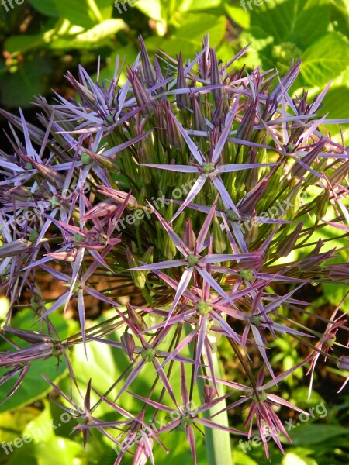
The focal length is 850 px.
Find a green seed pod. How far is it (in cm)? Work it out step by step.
Position in the image: (137, 273)
Endpoints: (126, 247), (142, 288)
Apparent size = √((142 - 126)² + (288 - 247)²) = 44 px
Real size ≈ 1.4 cm
Depth = focal length × real size / apparent size = 850 × 1.4 / 44 = 27.0 cm
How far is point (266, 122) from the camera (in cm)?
28.0
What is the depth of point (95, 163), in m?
0.273
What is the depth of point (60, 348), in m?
0.280
